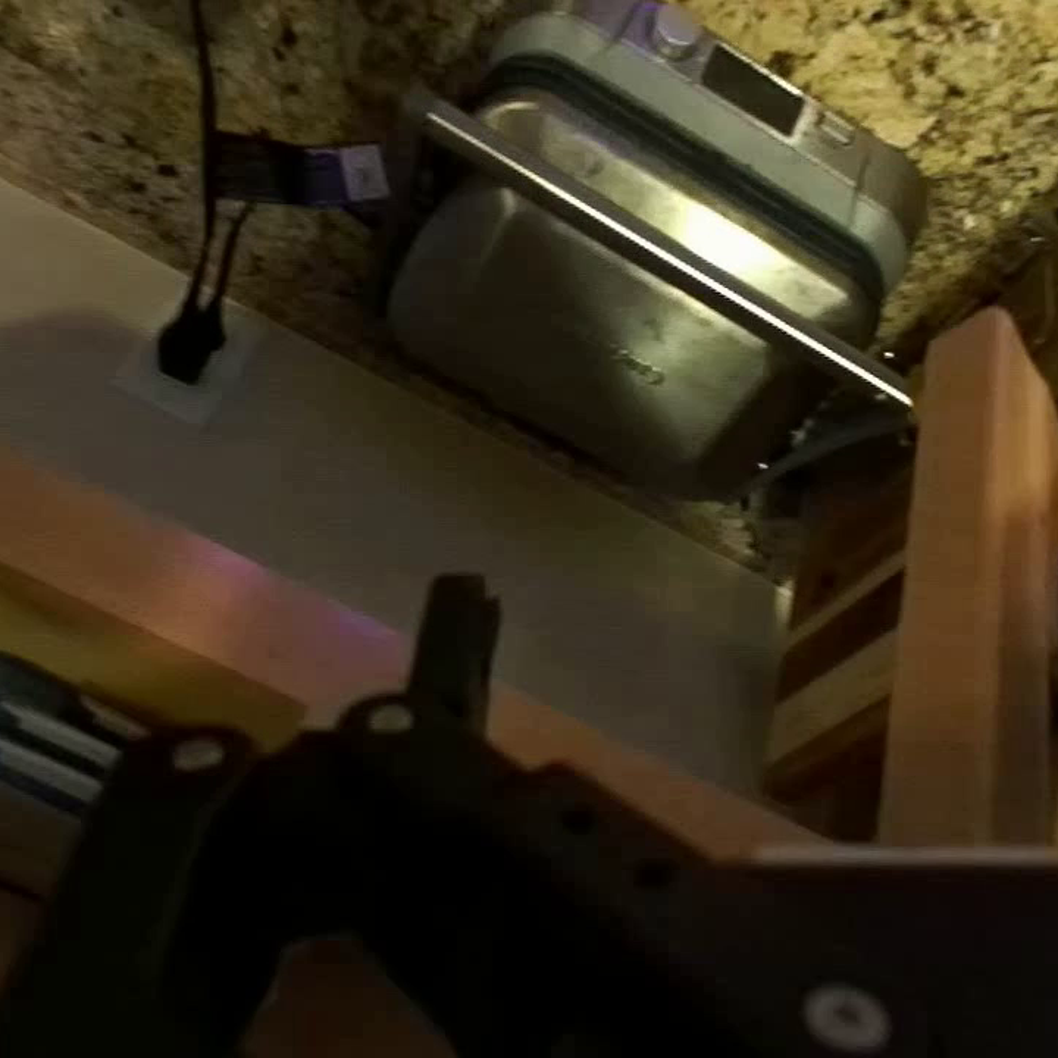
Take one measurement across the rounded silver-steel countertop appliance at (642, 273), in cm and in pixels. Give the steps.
Physical span ≈ 27.4 cm
Endpoints: (547, 431), (765, 70)
Span in pixels = sqrt((765 - 547)^2 + (431 - 70)^2) = 422 px
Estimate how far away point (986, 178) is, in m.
0.711
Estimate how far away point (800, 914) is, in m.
0.078
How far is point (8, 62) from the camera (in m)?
0.830
